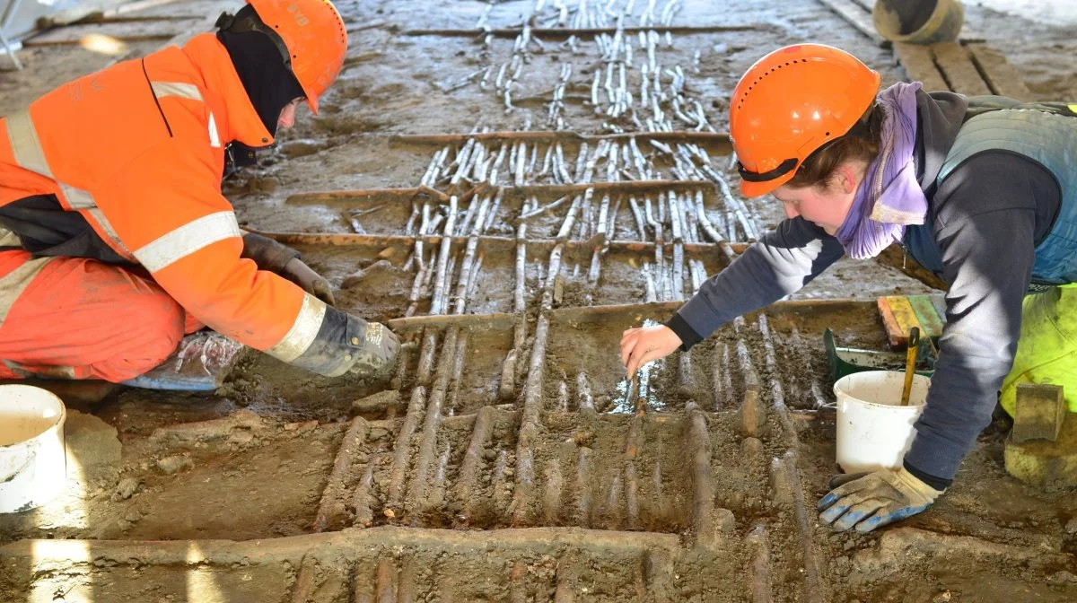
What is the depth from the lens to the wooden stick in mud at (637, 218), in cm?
464.1
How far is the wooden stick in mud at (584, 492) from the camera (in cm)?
271.5
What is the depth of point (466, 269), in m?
4.141
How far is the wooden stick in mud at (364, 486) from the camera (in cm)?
269.9
